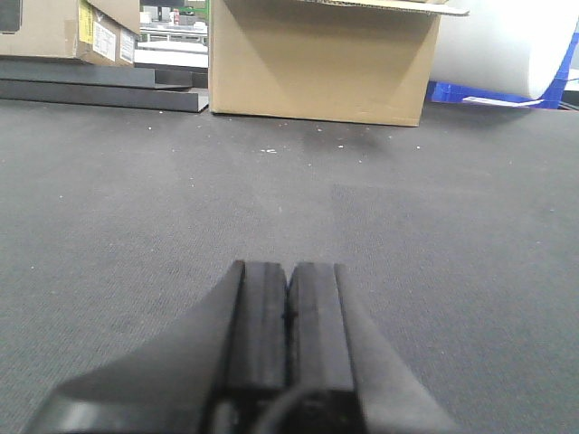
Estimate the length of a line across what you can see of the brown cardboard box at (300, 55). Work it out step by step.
Actual size ≈ 43.2 cm
Edge pixels: (211, 49), (430, 65)
Size in the image = √((430 − 211)² + (65 − 49)²) = 220 px
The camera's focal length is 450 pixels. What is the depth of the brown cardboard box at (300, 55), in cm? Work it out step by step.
Distance from the camera = focal length × actual size / size in the image = 450 × 43.2 / 220 = 88.4 cm
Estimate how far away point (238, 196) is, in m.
0.538
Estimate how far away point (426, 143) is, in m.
0.830
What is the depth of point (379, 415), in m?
0.063
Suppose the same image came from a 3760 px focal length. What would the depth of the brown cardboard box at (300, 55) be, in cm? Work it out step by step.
Distance from the camera = focal length × actual size / size in the image = 3760 × 43.2 / 220 = 738.3 cm
